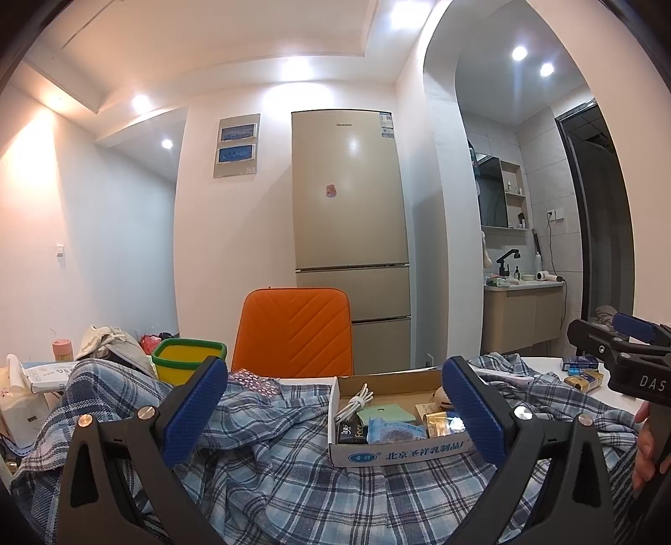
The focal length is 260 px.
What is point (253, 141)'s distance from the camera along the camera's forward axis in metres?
1.580

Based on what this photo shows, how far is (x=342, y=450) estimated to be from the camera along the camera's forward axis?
0.241m

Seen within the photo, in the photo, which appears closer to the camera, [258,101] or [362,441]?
[362,441]

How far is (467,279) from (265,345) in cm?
110.1

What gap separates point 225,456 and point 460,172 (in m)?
1.565

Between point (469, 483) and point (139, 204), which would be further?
point (139, 204)

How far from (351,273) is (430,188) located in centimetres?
76.3

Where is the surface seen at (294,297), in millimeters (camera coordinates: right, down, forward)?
(-119, 42, 750)

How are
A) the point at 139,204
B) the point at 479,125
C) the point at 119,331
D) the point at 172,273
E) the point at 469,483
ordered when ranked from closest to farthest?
the point at 469,483 < the point at 119,331 < the point at 479,125 < the point at 139,204 < the point at 172,273

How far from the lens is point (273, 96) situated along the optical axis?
5.151ft

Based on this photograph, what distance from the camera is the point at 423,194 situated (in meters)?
1.499

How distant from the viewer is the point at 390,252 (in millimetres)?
1167

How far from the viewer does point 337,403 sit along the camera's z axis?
0.383 m

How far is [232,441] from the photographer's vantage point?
233 millimetres

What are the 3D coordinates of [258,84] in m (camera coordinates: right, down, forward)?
(-0.614, -1.600, 1.552)

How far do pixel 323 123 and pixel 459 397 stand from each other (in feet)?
4.363

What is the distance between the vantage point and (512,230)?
1.735 m
